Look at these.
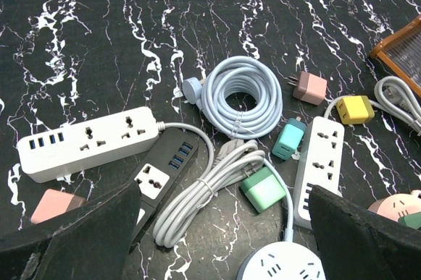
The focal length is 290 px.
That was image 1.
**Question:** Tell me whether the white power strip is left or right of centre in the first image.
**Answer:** left

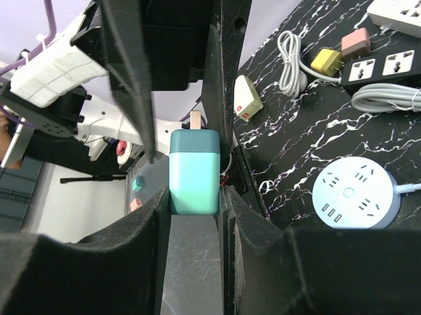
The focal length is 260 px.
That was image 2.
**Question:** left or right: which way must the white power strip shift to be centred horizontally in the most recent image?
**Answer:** left

